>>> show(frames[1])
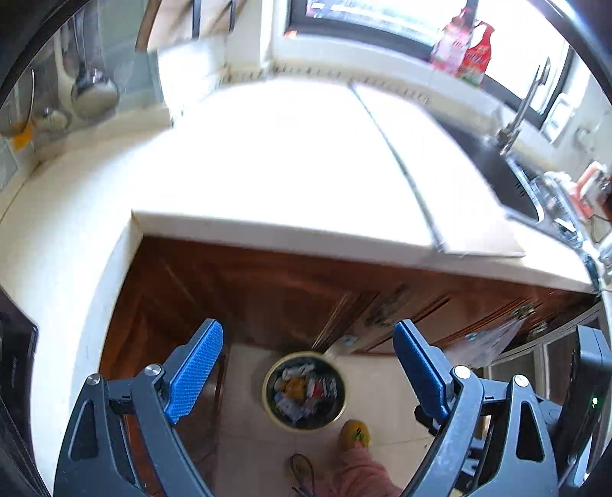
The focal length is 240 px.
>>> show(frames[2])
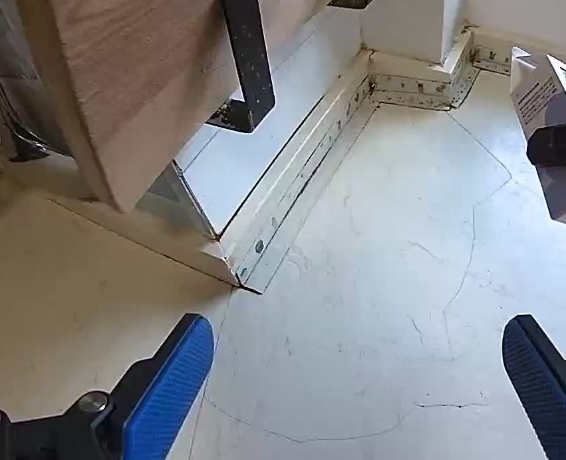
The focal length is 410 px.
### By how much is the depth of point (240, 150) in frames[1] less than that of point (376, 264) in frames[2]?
4.9 cm

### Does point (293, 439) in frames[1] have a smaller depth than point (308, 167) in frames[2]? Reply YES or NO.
NO

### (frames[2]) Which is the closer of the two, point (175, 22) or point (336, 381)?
point (175, 22)

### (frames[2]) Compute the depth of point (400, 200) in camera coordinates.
about 32.4 cm

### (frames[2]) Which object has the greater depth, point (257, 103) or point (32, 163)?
point (32, 163)

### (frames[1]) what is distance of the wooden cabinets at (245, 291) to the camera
about 37.2 cm

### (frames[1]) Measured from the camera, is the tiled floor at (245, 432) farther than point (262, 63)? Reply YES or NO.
YES

